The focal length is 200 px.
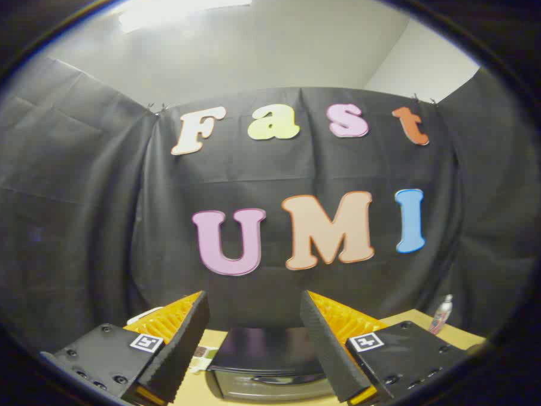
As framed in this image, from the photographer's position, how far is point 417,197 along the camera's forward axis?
0.675 m

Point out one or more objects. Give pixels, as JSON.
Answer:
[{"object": "toaster oven", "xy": [266, 364]}, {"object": "black cloth wall", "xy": [71, 232]}, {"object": "small bottle", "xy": [440, 315]}]

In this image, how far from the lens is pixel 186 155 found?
82.7 centimetres

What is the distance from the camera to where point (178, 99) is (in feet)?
4.637

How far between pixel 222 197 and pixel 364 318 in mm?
723

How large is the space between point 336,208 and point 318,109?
539mm

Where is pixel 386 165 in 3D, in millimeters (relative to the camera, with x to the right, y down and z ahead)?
(494, -190, 721)

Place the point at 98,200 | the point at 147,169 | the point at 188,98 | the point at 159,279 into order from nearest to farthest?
the point at 98,200 → the point at 159,279 → the point at 147,169 → the point at 188,98

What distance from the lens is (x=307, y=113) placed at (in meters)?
0.816

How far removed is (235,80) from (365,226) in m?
1.588

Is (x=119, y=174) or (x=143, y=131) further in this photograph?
(x=143, y=131)

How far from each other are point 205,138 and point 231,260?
634 mm

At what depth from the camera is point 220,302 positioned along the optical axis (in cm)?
66.6

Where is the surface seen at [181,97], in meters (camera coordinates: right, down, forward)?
(-0.787, -1.123, 1.415)

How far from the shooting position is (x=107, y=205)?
0.624 m

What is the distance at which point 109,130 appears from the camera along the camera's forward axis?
67.0 centimetres

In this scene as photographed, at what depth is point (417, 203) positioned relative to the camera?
2.198ft

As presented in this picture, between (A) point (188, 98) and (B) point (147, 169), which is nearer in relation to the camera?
(B) point (147, 169)
